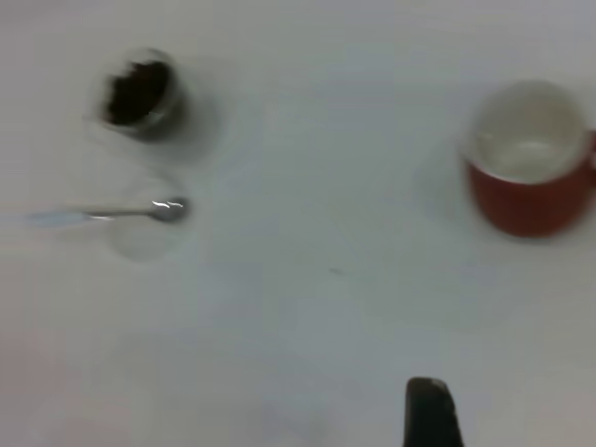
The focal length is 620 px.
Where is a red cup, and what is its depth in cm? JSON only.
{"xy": [531, 148], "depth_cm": 46.5}
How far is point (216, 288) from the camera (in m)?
0.54
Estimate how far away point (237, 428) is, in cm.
48.5
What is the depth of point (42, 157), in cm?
66.8
